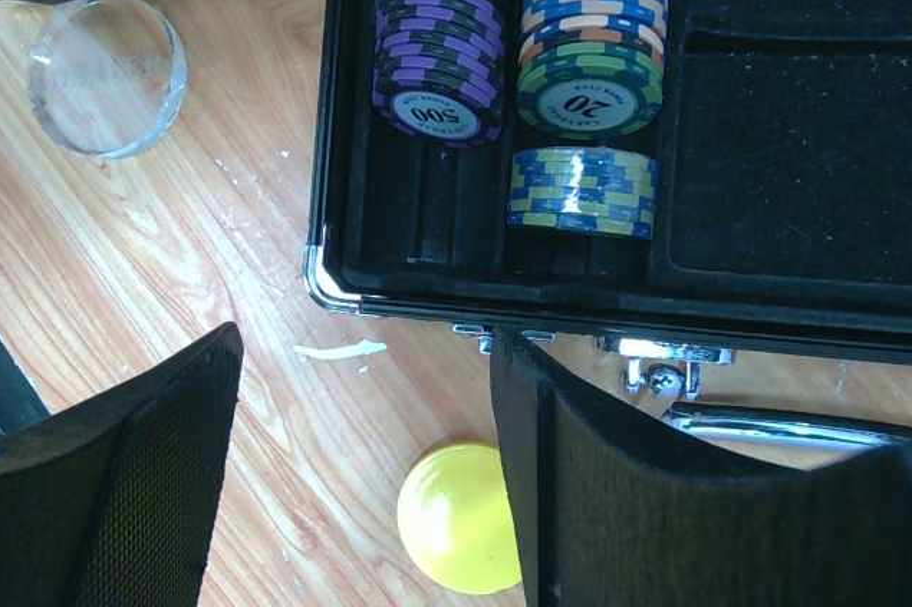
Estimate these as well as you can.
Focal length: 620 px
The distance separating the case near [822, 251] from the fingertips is 13.9 cm.
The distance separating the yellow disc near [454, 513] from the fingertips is 9.0 cm.
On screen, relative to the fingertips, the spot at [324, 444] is lower.
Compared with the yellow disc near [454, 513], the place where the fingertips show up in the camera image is higher.
